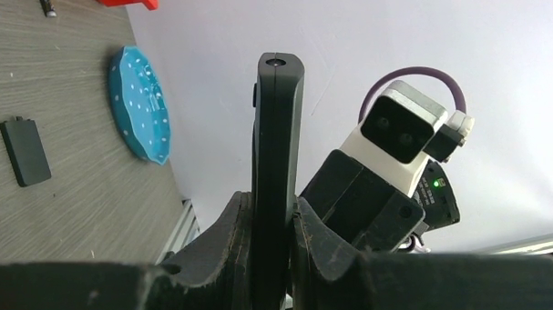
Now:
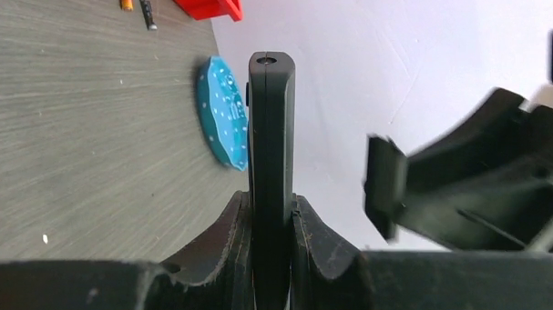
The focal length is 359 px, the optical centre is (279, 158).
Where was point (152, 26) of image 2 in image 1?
[51, 13]
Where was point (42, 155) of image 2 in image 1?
out of view
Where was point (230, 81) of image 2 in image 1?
[147, 71]
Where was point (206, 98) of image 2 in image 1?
[118, 90]
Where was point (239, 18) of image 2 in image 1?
[154, 7]
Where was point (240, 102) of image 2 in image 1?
[159, 93]
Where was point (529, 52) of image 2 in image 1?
[432, 51]
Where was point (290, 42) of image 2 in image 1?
[213, 33]
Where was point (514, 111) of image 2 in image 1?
moved
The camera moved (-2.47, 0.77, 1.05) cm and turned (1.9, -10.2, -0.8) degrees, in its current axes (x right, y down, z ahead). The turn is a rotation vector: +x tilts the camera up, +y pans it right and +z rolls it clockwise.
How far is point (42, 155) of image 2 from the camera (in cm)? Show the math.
Same point in image 1: out of view, so can't triangulate
Estimated depth ≈ 23.5 cm
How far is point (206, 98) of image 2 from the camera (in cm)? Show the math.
Same point in image 1: (118, 90)
Lens distortion: small
Corrected for the turn = (118, 90) rotated by (-1.9, 10.2, 0.8) degrees = (191, 104)
Shift in x = 191 - 206 = -15 px
Pixels from centre = 191 - 279 = -88 px
Depth = (focal length × move right - pixels from centre × move ahead) / shift = (359 × (-2.47) - (-88) × 1.05) / (-15) = (-886.73 - (-92.4)) / (-15) = -794.33 / (-15) = 53.0 cm
